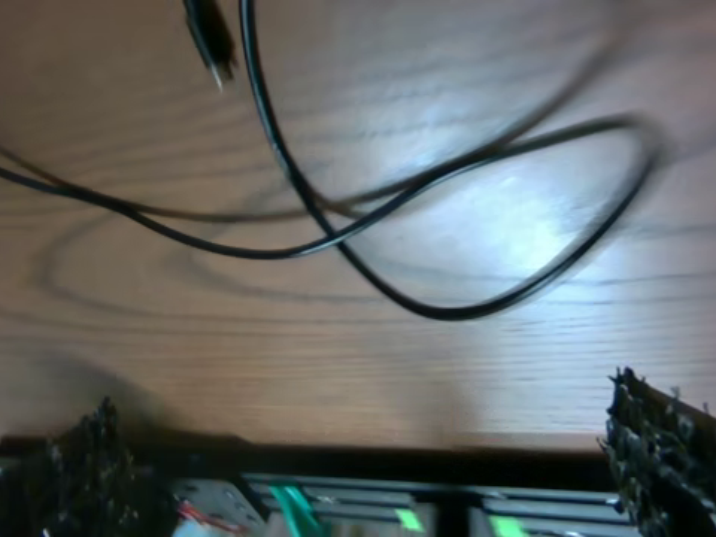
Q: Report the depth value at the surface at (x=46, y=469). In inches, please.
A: 2.9in
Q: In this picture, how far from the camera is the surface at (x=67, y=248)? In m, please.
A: 0.268m
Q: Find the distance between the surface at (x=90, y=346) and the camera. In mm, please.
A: 325mm
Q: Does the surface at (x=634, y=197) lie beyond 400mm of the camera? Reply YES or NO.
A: NO
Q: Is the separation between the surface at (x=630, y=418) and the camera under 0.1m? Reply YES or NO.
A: YES
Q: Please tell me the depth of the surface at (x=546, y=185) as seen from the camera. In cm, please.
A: 18.1cm
